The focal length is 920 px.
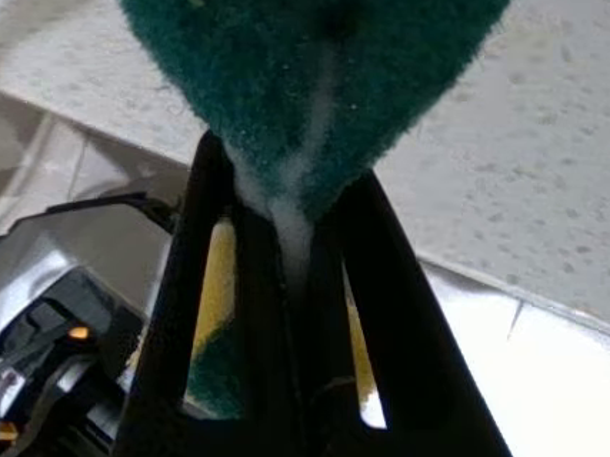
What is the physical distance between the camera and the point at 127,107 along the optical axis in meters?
0.33

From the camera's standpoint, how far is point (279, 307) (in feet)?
0.33

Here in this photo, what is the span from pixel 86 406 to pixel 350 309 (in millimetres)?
989

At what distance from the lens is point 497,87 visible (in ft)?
0.99

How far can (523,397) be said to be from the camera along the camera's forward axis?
45.53 inches

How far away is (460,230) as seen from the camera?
1.010 feet

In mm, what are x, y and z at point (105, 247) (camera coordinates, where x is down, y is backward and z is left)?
(22, -1014, 224)

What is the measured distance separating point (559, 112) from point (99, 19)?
0.528ft

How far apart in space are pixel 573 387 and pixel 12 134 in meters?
0.80

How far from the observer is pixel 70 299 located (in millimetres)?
1038

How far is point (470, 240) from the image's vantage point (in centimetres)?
30.7

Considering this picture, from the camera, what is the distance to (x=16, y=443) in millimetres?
1010

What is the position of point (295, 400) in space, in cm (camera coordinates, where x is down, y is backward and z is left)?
(1.8, -9.6, 0.1)

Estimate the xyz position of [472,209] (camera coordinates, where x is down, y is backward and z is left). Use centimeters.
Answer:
(-0.6, -30.6, -5.3)

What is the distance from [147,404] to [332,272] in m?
0.03

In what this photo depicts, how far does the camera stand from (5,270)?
3.390ft

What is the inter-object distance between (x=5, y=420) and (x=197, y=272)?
41.29 inches
